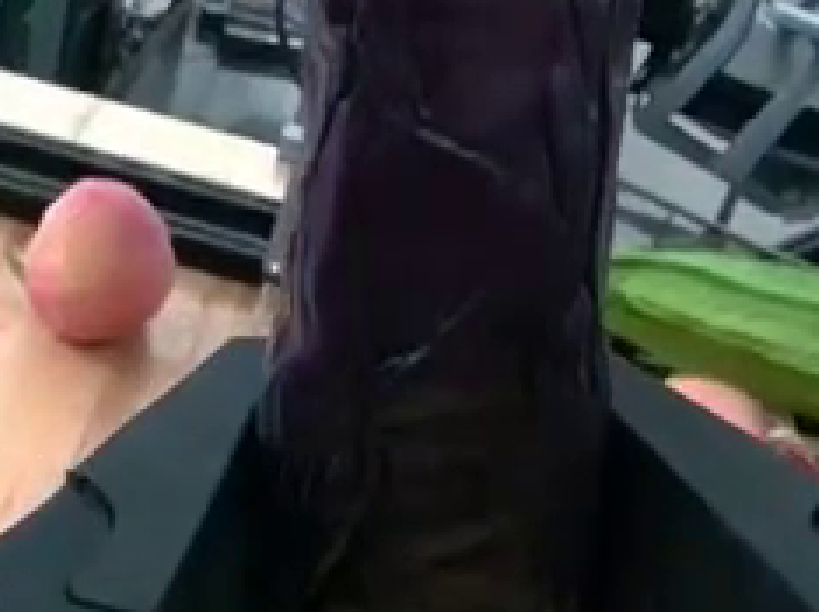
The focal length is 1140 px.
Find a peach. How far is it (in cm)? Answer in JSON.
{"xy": [103, 260], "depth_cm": 55.2}
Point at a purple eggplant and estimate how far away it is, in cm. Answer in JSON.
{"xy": [449, 159], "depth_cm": 8.1}
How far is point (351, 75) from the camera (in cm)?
8.1
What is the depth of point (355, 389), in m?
0.08
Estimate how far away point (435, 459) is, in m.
0.09
